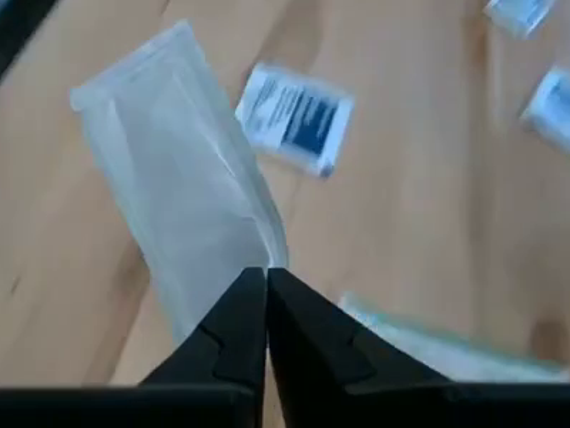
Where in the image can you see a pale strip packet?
[183,169]

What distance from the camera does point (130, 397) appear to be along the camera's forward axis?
0.112ft

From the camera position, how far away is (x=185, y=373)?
0.198 feet

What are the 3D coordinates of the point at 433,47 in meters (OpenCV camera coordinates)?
(0.081, -0.092, 0.266)

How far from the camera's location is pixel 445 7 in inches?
11.25

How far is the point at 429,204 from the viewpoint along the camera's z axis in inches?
8.45

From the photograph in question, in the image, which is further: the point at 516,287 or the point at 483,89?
the point at 483,89

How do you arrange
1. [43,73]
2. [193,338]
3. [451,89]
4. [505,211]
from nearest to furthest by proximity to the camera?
[193,338], [43,73], [505,211], [451,89]

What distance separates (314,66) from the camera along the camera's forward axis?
238 mm

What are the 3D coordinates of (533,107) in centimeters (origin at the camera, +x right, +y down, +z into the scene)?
(12.9, -5.6, 26.0)

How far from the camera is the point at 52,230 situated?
16.6 cm

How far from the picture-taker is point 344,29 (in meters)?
0.256

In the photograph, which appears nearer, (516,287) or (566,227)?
(516,287)

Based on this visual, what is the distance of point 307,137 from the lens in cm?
21.4

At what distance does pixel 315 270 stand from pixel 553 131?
0.513 ft

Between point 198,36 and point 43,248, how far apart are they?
0.131 m

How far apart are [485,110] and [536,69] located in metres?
0.054

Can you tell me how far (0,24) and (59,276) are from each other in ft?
0.420
